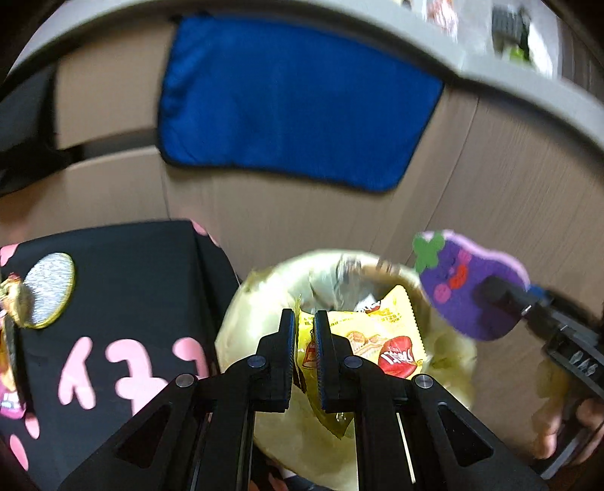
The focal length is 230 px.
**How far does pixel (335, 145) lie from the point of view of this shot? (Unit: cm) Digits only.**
27.6

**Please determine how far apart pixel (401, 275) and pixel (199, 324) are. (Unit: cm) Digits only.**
22.4

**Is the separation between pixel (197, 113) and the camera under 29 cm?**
Yes

